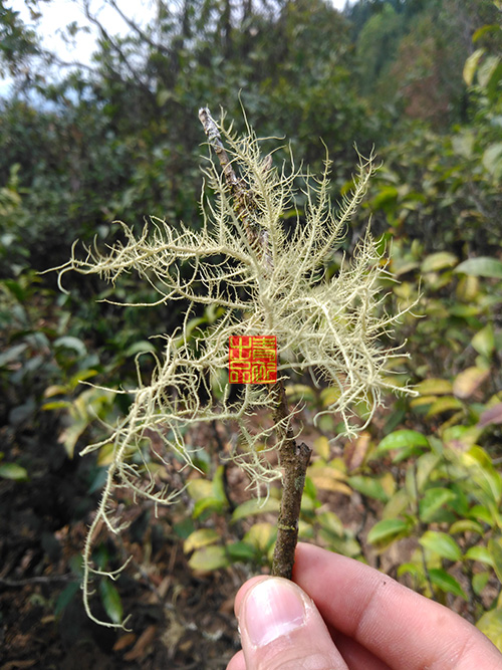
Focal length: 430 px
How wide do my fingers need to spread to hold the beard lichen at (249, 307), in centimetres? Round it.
roughly 8 cm
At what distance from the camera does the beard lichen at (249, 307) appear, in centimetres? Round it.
roughly 10 cm
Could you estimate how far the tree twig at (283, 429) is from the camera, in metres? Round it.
roughly 0.10 m
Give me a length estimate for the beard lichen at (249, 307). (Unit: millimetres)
roughly 117 mm
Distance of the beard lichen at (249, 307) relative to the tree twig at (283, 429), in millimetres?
roughly 28 mm
